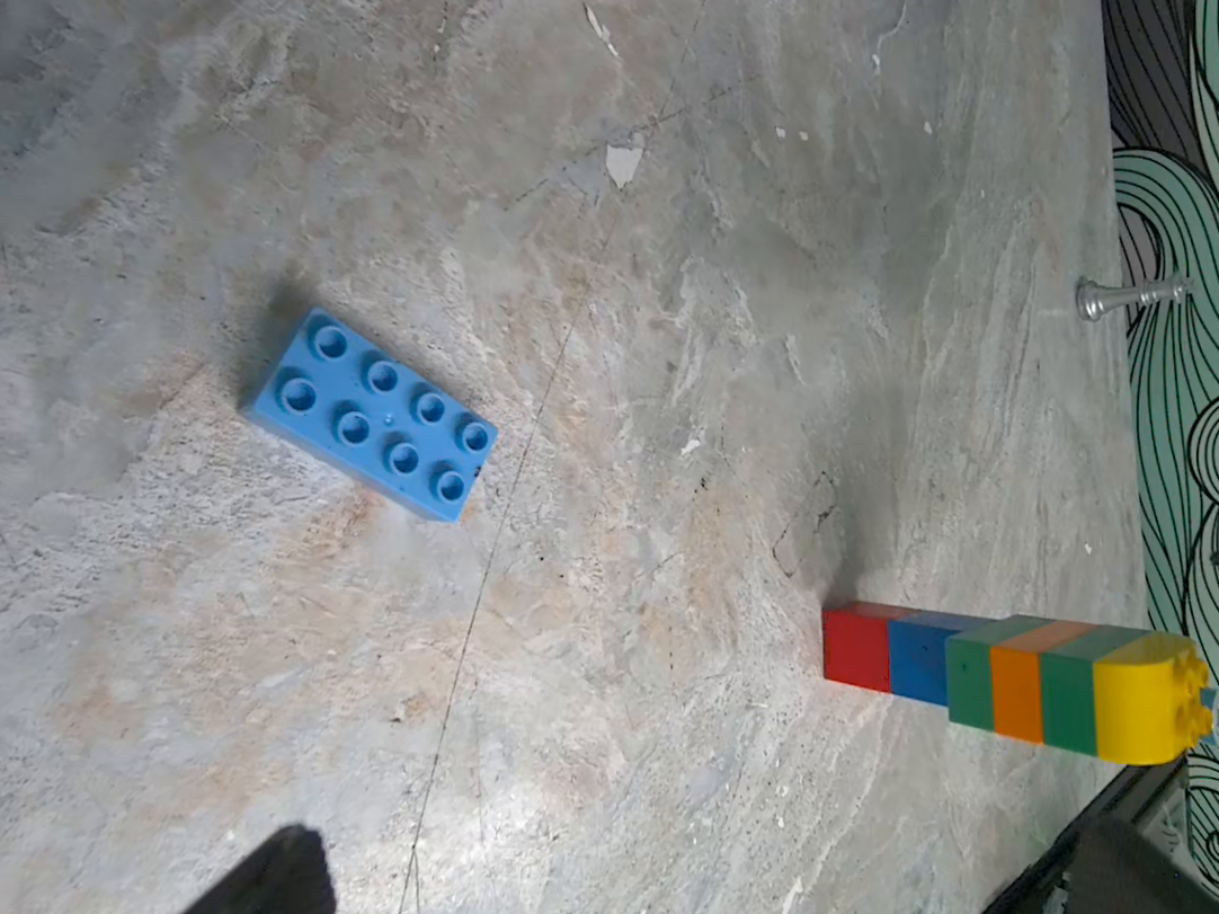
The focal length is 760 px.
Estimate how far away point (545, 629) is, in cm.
27.4
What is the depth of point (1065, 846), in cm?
53.6
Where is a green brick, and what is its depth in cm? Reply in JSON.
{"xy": [973, 645], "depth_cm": 30.2}
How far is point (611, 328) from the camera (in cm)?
30.1
